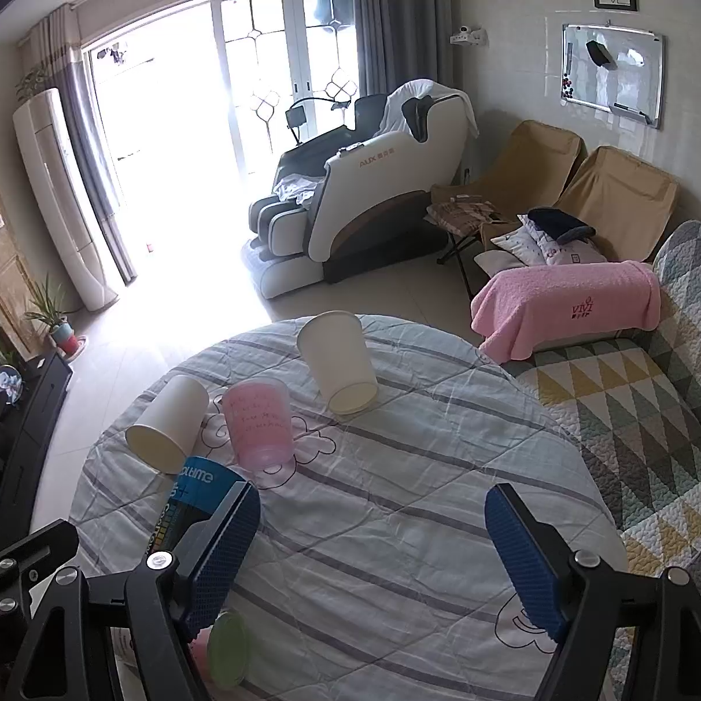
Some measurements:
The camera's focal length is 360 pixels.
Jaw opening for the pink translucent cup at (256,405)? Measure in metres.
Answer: approx. 0.059 m
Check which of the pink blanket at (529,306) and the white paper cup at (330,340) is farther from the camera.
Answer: the pink blanket
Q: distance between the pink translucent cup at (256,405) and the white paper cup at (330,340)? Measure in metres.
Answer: approx. 0.101 m
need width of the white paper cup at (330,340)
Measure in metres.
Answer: approx. 0.062 m
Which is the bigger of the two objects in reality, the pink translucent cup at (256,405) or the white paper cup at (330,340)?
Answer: the white paper cup
